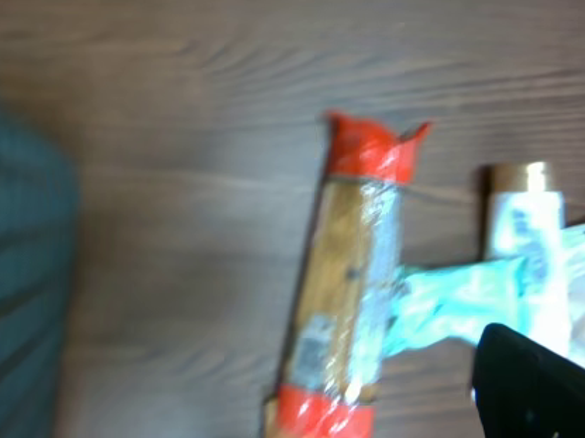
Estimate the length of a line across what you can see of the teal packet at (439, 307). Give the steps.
Physical span ≈ 10.5 cm
Edges: (392, 311), (521, 302)
Span in pixels = sqrt((521 - 392)^2 + (311 - 302)^2) = 129 px
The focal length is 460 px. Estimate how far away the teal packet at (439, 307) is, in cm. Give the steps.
Depth = focal length * physical span / span in pixels = 460 * 10.5 / 129 = 37.4 cm
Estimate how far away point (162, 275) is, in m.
0.42
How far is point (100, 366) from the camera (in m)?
0.42
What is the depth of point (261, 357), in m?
0.42
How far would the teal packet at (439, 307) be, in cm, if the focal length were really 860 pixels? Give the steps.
Depth = focal length * physical span / span in pixels = 860 * 10.5 / 129 = 70.0 cm
